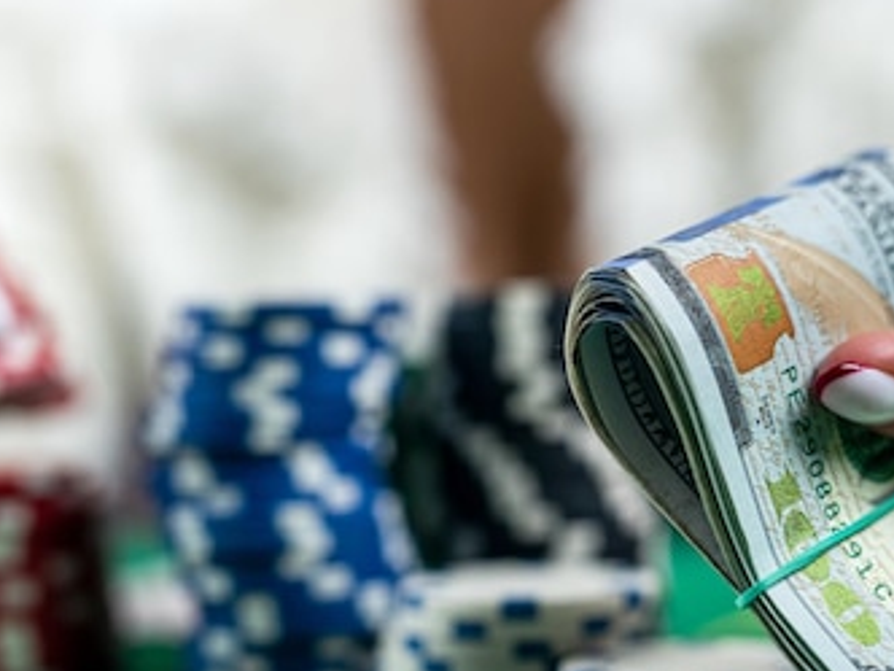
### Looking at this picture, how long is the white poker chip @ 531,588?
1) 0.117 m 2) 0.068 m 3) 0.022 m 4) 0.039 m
4

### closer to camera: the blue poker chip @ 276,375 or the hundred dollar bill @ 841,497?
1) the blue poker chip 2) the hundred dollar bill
2

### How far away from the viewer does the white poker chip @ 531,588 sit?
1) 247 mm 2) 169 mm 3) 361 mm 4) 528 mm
3

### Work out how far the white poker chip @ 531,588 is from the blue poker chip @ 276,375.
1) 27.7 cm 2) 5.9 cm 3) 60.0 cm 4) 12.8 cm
2

